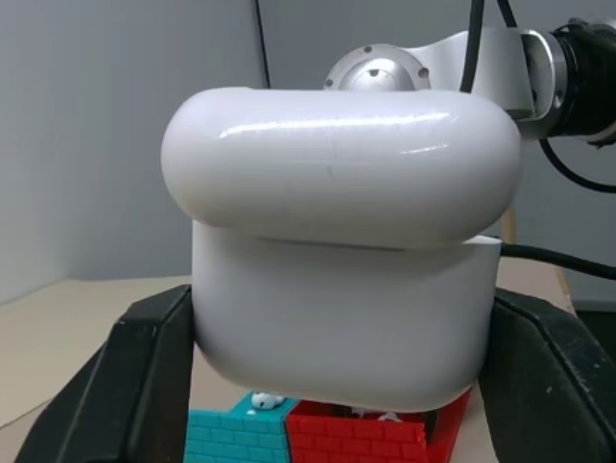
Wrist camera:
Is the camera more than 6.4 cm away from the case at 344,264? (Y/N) Y.
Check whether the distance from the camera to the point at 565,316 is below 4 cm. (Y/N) N.
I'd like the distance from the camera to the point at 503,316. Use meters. 0.086 m.
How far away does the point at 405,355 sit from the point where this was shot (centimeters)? 8.5 cm.
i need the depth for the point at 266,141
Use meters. 0.074 m.
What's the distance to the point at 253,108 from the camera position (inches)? 3.0 in.
